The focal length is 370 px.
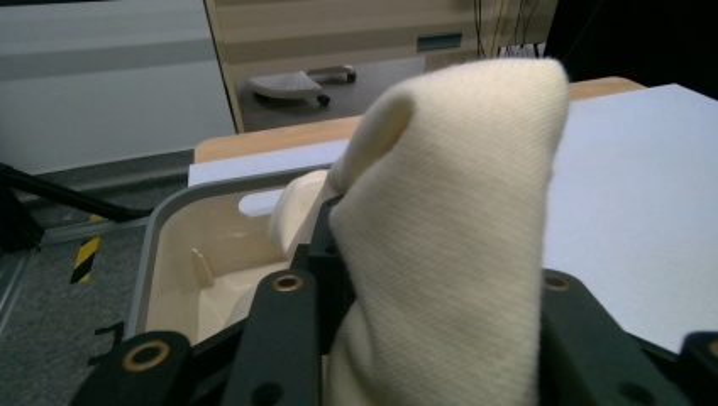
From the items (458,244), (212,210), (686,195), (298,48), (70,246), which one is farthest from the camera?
(298,48)

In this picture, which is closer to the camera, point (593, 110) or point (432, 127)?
point (432, 127)

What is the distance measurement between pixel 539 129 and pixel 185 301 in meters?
0.26

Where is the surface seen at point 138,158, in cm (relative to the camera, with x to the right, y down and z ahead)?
(-87.6, -17.8, 144.5)

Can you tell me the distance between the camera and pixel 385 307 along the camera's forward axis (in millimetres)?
66

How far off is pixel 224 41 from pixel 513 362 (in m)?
1.51

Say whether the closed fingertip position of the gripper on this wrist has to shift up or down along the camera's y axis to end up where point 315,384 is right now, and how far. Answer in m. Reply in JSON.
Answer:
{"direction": "down", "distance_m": 0.019}

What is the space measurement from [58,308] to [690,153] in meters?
1.44

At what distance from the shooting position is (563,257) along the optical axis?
0.34 m

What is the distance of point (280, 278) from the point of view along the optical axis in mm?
79

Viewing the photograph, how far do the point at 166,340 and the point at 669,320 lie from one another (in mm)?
363

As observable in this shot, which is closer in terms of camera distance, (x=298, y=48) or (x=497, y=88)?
(x=497, y=88)

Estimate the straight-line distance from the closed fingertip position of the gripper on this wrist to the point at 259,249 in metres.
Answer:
0.22

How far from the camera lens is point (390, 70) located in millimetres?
2355

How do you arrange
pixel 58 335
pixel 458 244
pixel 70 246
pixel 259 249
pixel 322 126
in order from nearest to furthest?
pixel 458 244
pixel 259 249
pixel 322 126
pixel 58 335
pixel 70 246

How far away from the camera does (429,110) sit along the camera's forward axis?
2.42 inches

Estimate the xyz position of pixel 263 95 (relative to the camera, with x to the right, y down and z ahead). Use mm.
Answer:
(-535, -600, 2046)

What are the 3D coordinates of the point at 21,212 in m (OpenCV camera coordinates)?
(-1.068, 0.029, 1.152)

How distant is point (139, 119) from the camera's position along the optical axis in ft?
4.47

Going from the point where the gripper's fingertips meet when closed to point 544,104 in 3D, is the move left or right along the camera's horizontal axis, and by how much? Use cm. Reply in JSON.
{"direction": "right", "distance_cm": 2.2}

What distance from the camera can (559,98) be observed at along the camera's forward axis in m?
0.07

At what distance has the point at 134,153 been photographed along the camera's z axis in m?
1.43

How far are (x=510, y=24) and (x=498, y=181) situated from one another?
1896mm

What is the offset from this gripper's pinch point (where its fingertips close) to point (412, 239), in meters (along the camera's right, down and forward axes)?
(0.000, -0.001, -0.050)

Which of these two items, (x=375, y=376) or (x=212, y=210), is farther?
(x=212, y=210)

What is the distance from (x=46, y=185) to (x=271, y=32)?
2.959 ft

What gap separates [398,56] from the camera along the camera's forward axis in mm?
1599
